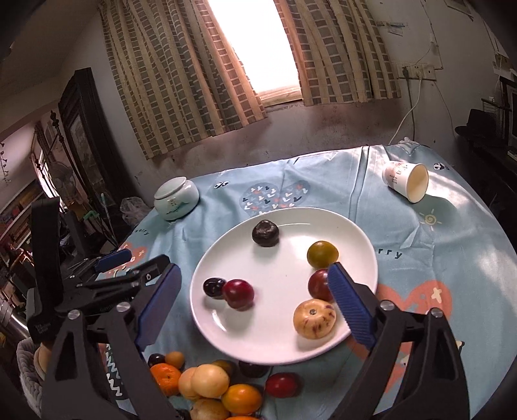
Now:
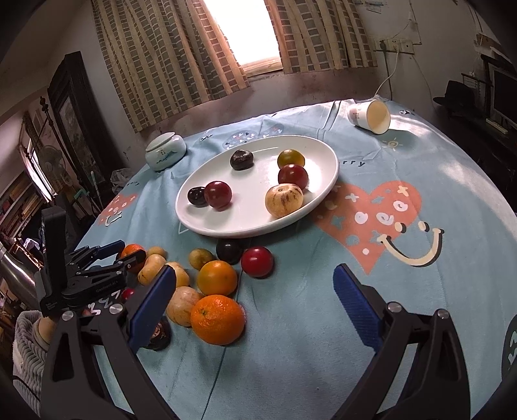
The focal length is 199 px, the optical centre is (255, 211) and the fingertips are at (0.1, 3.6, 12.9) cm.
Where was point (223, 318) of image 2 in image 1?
out of view
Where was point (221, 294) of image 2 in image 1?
[245, 415]
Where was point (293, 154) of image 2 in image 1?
[326, 248]
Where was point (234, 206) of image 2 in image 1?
[256, 307]
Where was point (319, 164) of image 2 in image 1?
[353, 257]
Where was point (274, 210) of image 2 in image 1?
[304, 335]
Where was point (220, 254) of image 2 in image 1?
[243, 368]
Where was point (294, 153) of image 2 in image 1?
[327, 248]
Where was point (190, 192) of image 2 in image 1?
[206, 284]
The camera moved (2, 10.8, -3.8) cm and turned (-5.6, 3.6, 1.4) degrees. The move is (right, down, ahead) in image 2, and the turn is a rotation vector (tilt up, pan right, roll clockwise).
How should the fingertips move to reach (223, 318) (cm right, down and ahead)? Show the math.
Same point in image 1: out of view, so can't triangulate
Depth by eye ≈ 13.9 cm
Right of the camera ≈ -2.6 cm
Down from the camera ≈ 8.5 cm
From the fingertips = (right, down, depth) - fingertips = (-2.6, 8.5, 13.9) - (0.1, 3.6, 12.9) = (-2.7, 4.9, 1.0) cm
Between the fingers? no
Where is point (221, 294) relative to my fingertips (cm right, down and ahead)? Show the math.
Same point in image 1: (245, 415)
Lens distortion: too large to triangulate
Depth by eye ≈ 17.4 cm
Right of the camera ≈ -3.3 cm
Down from the camera ≈ 7.8 cm
From the fingertips = (right, down, depth) - fingertips = (-3.3, 7.8, 17.4) - (0.1, 3.6, 12.9) = (-3.4, 4.2, 4.5) cm
Between the fingers? no
